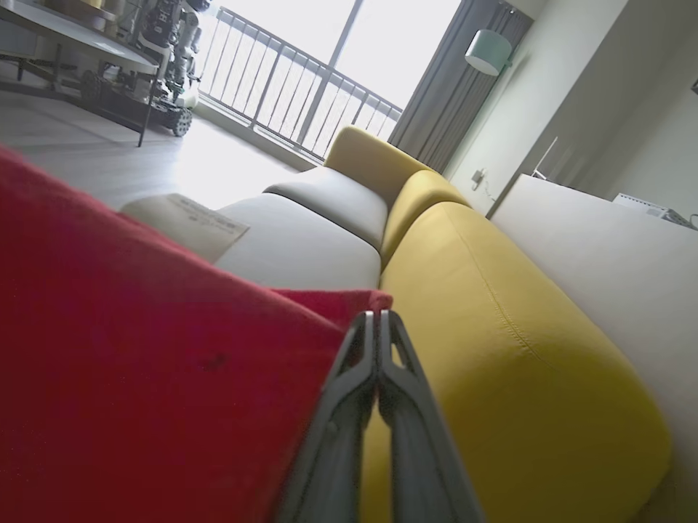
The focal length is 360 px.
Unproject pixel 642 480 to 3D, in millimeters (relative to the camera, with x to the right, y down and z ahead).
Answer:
(333, 250, 382)

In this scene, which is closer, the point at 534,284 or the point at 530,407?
the point at 530,407

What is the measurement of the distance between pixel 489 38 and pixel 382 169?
123.6cm

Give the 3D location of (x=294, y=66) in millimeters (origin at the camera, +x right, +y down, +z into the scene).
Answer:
(-515, -1843, 3447)

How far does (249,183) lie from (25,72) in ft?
5.068

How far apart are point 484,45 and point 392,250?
1.998 m

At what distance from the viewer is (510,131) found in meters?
1.907

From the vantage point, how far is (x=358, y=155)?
256.6 centimetres

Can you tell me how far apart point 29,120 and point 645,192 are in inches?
105.37

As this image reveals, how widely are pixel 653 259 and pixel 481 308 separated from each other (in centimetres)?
39.4

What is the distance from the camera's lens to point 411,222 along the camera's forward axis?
151.8 centimetres

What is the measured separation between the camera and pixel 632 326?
23.52 inches

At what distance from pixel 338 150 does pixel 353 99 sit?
1.148 m

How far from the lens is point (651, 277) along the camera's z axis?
612 mm

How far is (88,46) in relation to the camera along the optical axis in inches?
68.70

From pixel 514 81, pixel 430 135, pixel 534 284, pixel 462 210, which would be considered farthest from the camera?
pixel 430 135

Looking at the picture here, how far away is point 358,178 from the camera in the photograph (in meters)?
2.593

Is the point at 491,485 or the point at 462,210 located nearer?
the point at 491,485

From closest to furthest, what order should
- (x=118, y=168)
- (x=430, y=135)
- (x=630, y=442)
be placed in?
(x=630, y=442)
(x=118, y=168)
(x=430, y=135)

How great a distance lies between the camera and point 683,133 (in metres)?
1.030

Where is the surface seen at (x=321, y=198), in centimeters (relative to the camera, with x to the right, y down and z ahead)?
(-12.4, -28.2, 165.4)

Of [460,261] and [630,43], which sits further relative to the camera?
[630,43]

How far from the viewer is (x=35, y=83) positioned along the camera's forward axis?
7.408 ft
